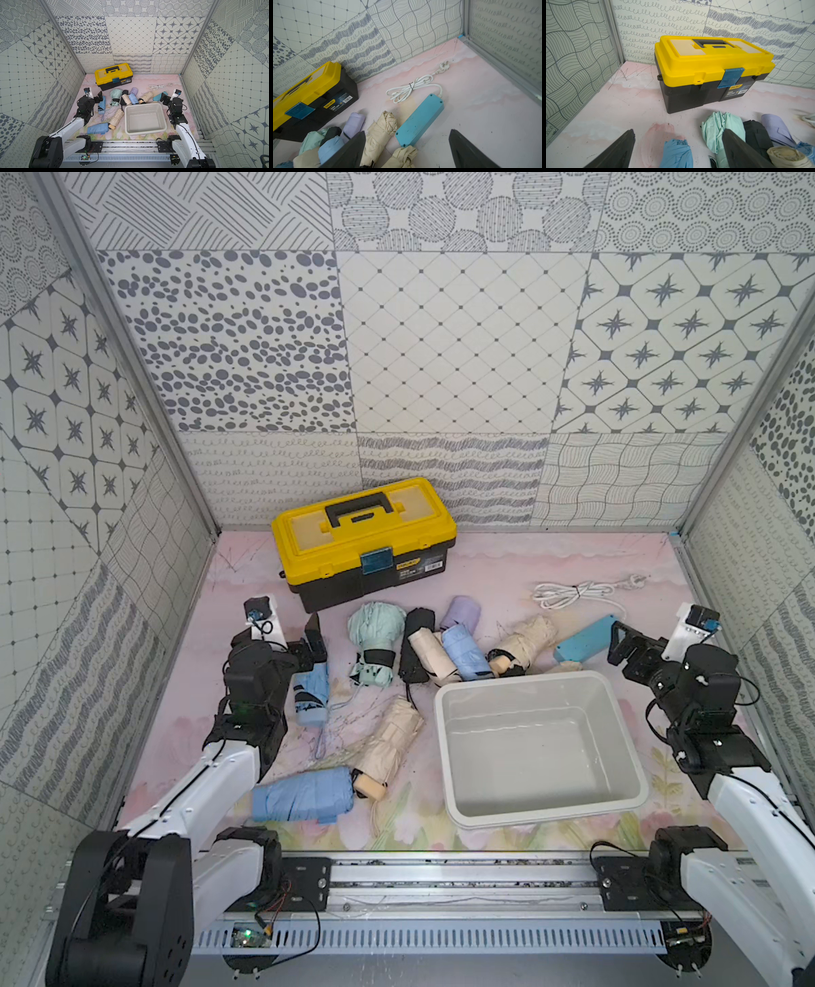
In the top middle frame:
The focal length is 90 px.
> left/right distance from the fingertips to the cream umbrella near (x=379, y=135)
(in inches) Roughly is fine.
3 in left
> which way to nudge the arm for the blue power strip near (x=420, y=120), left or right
right
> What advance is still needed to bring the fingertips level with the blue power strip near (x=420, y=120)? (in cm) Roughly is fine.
approximately 13 cm
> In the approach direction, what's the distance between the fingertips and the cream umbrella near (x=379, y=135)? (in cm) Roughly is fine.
approximately 11 cm
